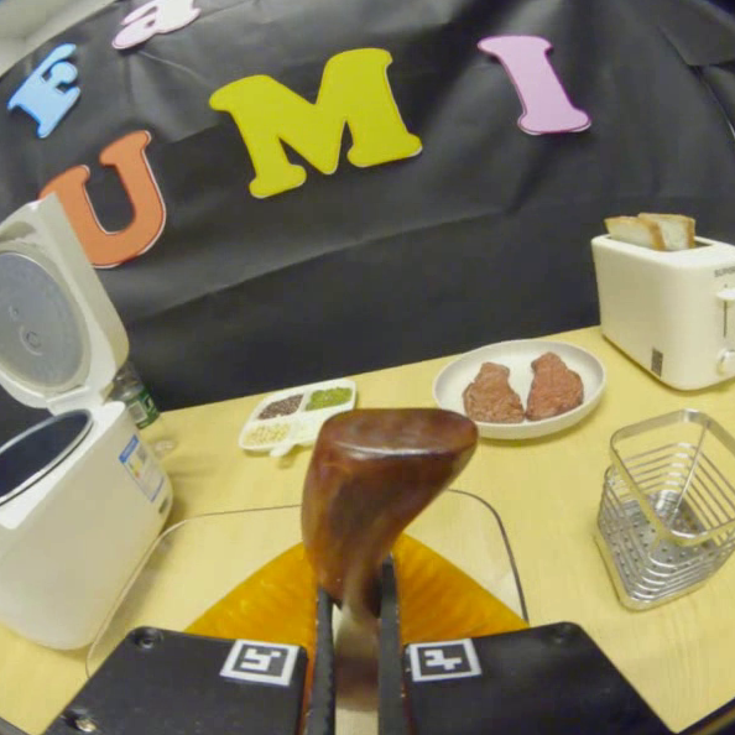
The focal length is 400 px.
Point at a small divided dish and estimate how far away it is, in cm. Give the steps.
Location: (297, 415)
Edges: (238, 439), (357, 394)
Size in the image = √((357 - 238)² + (439 - 394)²) = 127 px
Physical size ≈ 18.6 cm
Distance from the camera = focal length × physical size / size in the image = 400 × 18.6 / 127 = 58.6 cm
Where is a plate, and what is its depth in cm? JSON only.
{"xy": [521, 378], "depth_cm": 49.1}
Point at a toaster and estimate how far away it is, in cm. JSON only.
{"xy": [674, 291], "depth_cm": 28.8}
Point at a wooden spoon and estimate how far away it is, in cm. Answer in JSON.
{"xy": [374, 489], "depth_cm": 8.0}
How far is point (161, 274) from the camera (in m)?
0.72
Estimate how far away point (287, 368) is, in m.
0.84
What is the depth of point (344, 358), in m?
0.85
